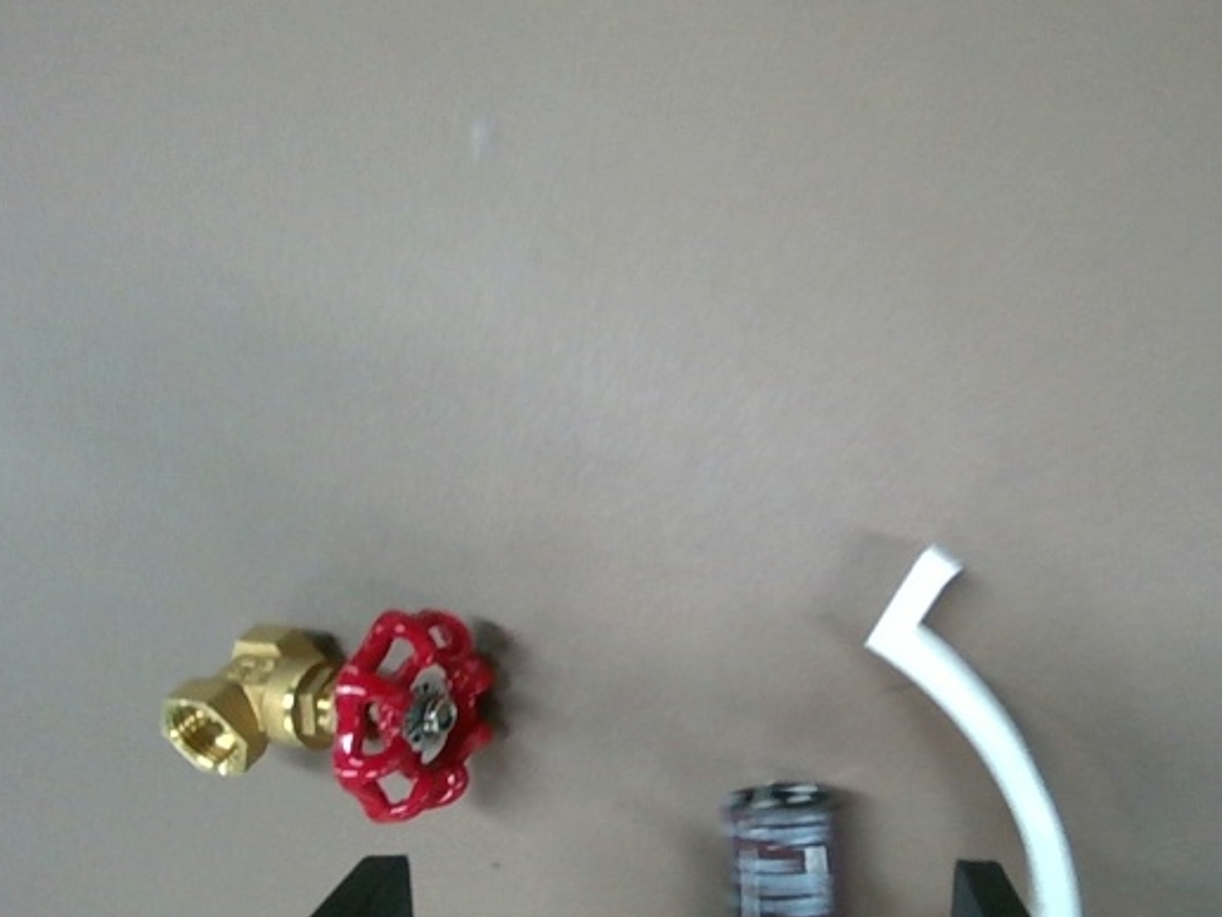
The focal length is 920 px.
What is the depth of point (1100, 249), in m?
0.22
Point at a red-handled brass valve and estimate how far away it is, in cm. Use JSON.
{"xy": [365, 716], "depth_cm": 20.6}
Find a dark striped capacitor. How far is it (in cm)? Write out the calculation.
Location: (785, 894)
Edges: (733, 900), (840, 896)
Span in the image = √((840 − 733)² + (900 − 896)²) = 107 px
Actual span ≈ 2.5 cm
Depth = focal length × actual span ÷ span in the image = 920 × 2.5 ÷ 107 = 21.5 cm
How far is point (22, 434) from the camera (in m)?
0.28
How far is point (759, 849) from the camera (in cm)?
21.1
